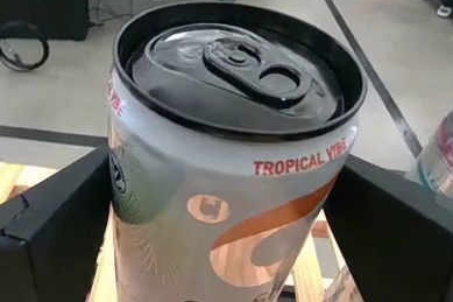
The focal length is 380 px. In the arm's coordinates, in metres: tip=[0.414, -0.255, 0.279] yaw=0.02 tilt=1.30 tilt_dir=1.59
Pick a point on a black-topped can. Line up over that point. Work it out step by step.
Black-topped can: at (234, 174)
Where the gripper would land: (218, 160)
Gap right in the picture ~ -0.002 m
Gap up in the picture ~ -0.028 m
Picture right, in the arm's axes = (cos(yaw), sin(yaw)) = (cos(0.02), sin(0.02)) = (1.000, 0.020)
Picture up, in the arm's axes = (-sin(yaw), cos(yaw)) = (-0.020, 1.000)
Move = gap right * picture right + gap up * picture up = -0.002 * (1.000, 0.020) + (-0.028) * (-0.020, 1.000) = (-0.001, -0.028) m
Target = tip + move = (0.414, -0.255) + (-0.001, -0.028) = (0.413, -0.283) m
Length of the move = sqrt((-0.001)**2 + (-0.028)**2) = 0.028 m
Lined up before the move (within 0.02 m)? 0.028 >= 0.02, so no
